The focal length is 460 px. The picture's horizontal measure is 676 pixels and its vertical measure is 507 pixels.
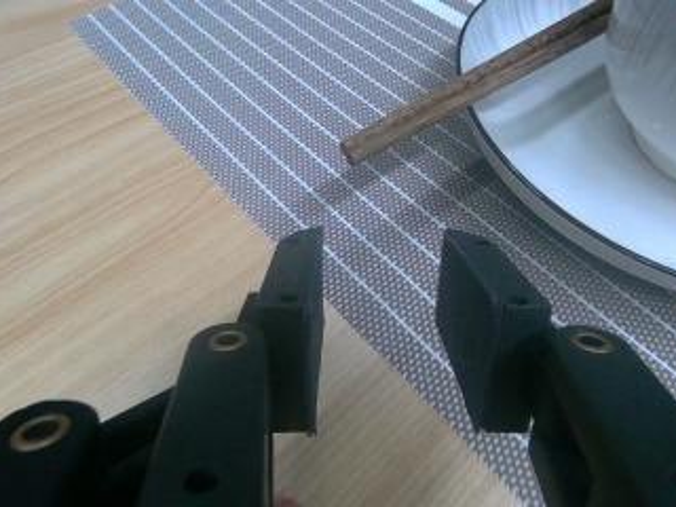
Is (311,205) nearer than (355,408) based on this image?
No

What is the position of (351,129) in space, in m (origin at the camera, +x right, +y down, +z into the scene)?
(0.006, -0.053, 0.196)

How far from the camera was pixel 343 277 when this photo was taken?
6.19 inches

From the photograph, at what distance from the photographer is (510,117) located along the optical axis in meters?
0.185

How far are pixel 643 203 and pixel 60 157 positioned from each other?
0.749 ft

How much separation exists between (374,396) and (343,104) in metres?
0.129

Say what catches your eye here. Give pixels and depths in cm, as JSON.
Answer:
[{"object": "single brown chopstick", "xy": [467, 87], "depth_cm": 15.6}]

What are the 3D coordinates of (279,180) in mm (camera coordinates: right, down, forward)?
(-23, -29, 181)

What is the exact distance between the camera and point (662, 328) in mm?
146

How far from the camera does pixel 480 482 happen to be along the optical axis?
123mm

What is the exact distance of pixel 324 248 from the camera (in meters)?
0.164

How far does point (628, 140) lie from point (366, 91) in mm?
110

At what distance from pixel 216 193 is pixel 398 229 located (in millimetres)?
71

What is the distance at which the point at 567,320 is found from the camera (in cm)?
14.8

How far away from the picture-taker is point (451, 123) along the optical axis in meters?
0.197

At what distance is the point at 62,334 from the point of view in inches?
5.81

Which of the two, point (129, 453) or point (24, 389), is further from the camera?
point (24, 389)

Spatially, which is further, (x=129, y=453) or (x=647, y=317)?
(x=647, y=317)
